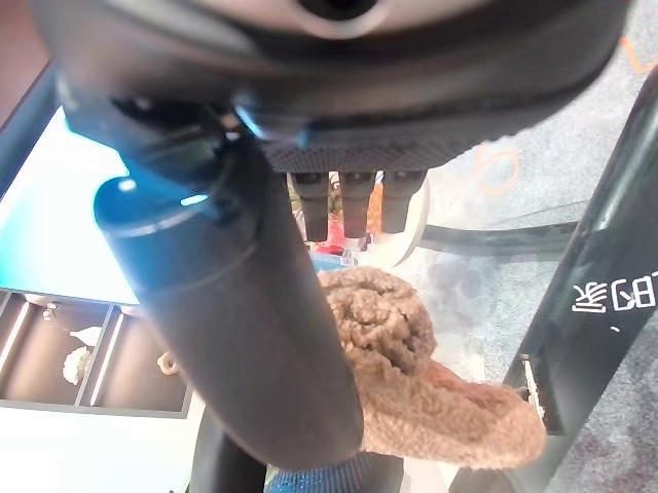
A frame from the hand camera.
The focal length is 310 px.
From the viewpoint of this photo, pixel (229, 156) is 5.3 centimetres away.
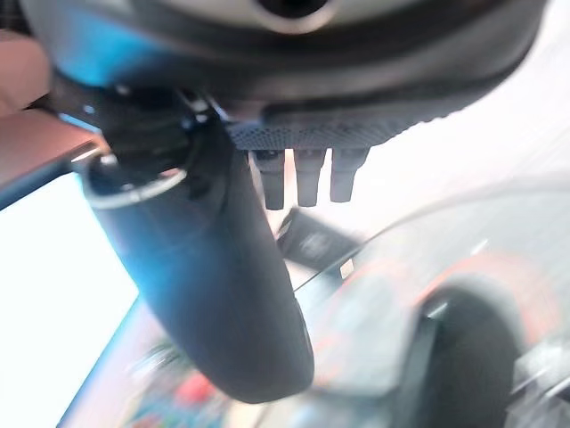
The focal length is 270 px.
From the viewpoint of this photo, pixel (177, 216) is 5.2 centimetres away.
